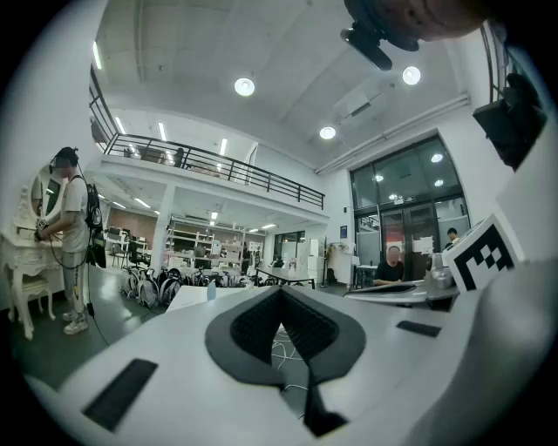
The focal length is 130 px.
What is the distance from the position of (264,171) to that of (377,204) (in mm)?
3948

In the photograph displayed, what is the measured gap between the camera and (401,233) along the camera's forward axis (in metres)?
3.076

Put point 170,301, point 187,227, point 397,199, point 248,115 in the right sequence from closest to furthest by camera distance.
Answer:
point 170,301 < point 397,199 < point 248,115 < point 187,227

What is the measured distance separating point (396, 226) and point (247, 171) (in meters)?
4.938

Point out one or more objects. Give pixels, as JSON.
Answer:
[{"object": "white dresser", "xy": [17, 261]}]

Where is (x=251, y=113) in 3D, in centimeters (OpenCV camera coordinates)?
(-95.3, -390.2, 387.6)

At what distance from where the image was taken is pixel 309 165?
538.6 cm

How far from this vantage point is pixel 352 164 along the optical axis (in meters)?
4.494

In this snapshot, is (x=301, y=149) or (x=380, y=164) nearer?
(x=380, y=164)

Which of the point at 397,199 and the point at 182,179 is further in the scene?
the point at 397,199

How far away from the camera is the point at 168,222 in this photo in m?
2.554

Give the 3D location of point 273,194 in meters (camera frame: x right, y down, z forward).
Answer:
(-0.150, -0.850, 3.937)

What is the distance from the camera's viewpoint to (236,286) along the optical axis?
7.657 ft

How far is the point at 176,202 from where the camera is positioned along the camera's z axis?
3.998 meters

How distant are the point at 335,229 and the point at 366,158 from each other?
2.926 metres

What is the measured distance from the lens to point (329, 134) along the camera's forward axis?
3.751 m

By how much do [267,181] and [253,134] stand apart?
179.1cm

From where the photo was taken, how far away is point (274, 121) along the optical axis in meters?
4.190
